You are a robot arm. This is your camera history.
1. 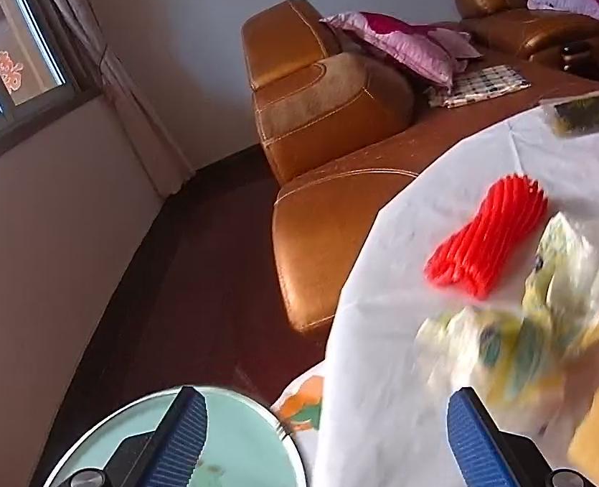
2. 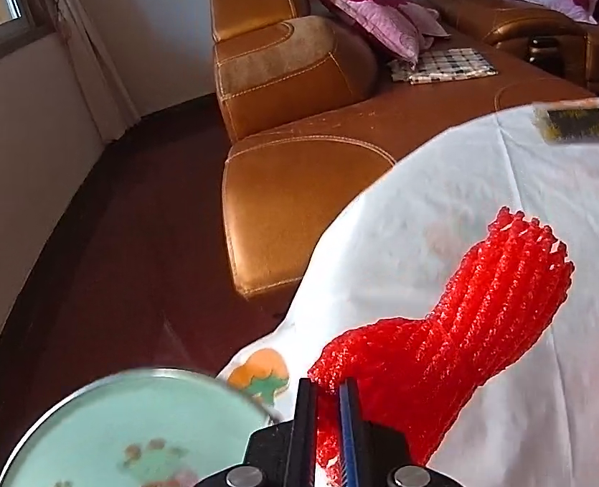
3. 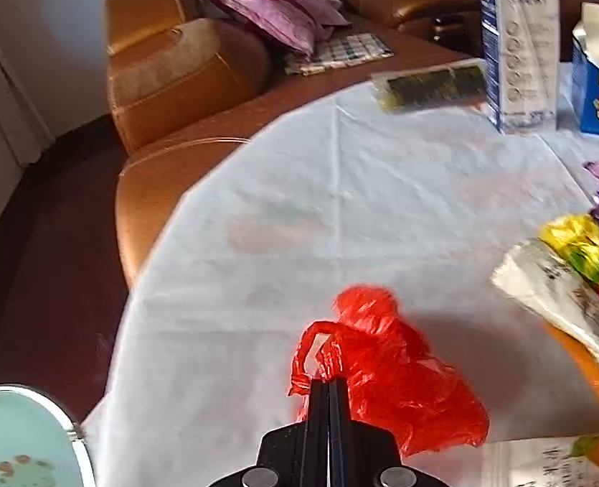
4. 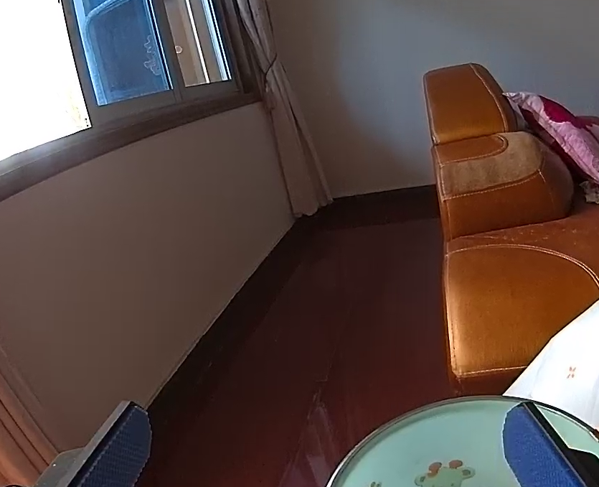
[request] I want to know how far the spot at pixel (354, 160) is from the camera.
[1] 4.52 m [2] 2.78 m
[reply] 2
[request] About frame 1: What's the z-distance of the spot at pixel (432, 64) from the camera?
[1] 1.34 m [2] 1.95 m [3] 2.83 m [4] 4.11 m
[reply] 1
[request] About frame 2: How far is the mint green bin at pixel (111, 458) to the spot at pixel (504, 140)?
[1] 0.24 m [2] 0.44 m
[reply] 2
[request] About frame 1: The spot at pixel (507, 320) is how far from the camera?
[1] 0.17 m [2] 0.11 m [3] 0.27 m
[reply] 1
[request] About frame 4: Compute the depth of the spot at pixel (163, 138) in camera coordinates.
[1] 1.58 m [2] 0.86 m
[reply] 1
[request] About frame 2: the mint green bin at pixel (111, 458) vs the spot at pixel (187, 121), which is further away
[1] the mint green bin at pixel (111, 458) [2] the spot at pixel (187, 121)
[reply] 2
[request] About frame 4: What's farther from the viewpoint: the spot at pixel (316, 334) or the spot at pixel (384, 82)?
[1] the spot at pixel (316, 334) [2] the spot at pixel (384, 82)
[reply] 2
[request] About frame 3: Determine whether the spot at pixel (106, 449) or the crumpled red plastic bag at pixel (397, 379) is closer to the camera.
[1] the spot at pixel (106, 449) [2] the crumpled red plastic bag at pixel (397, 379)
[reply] 2
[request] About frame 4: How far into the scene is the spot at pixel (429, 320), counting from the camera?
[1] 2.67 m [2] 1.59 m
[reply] 2
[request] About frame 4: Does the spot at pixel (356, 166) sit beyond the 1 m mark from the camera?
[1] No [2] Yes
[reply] 2
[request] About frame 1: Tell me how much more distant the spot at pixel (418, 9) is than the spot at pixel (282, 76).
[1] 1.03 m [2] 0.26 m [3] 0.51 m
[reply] 1
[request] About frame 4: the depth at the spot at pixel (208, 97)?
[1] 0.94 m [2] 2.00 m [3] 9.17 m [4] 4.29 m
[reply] 2
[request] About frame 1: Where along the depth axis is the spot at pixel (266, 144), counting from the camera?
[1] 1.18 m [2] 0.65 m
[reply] 1
